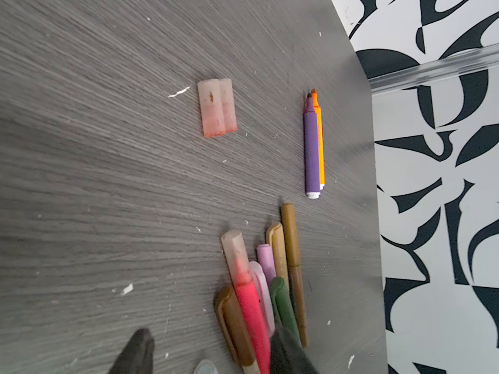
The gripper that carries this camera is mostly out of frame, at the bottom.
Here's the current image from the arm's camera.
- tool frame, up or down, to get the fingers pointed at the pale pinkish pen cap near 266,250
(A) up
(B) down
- B
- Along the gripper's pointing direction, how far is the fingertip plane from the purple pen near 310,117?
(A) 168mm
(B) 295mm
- B
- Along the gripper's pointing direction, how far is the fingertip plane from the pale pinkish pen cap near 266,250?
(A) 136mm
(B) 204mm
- A
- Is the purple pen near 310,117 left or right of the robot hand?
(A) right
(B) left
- A
